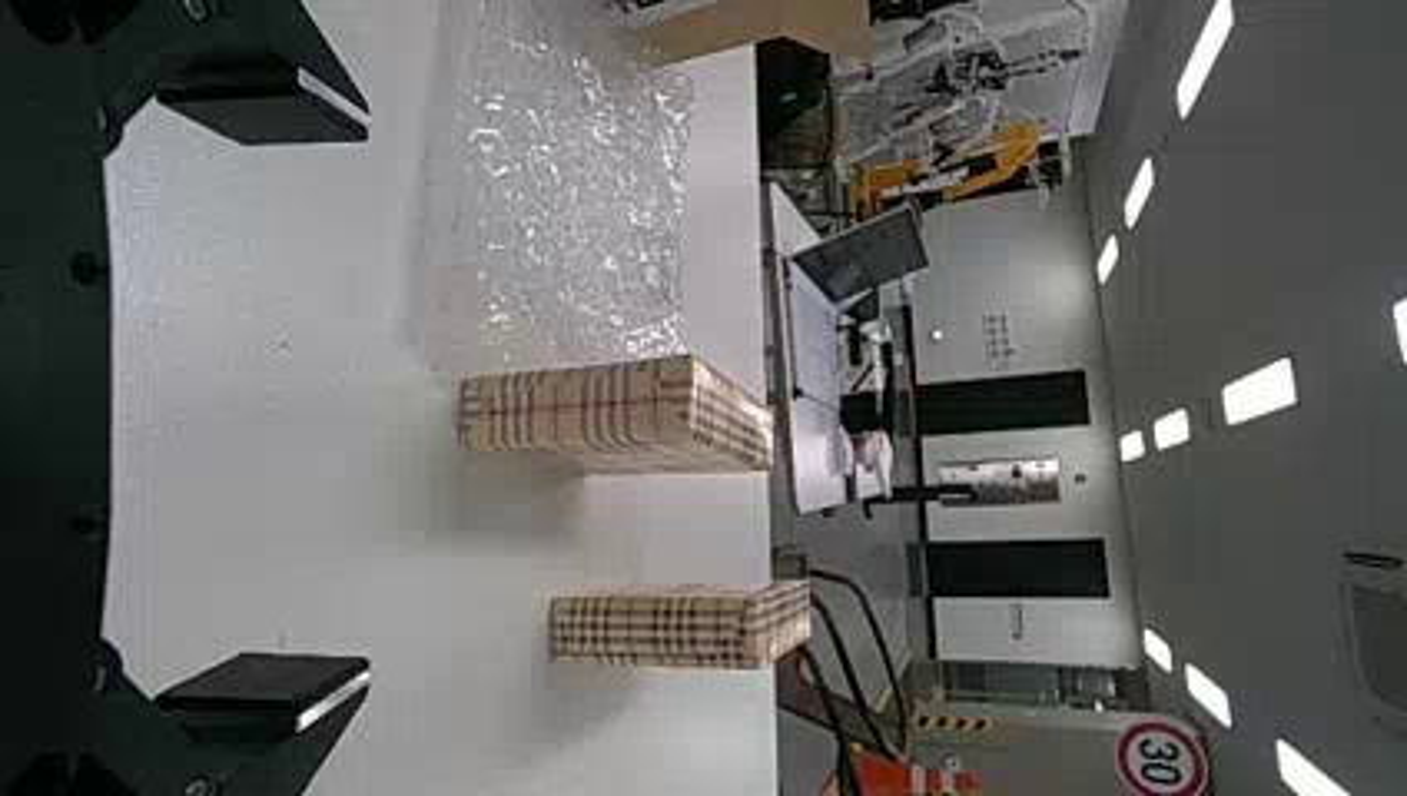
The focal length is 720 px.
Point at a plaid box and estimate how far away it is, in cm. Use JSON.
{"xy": [648, 625], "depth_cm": 32.1}
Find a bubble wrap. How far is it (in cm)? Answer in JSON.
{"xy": [559, 124], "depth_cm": 36.4}
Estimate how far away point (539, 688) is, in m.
0.329
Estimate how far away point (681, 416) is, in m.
0.256
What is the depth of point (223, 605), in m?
0.194
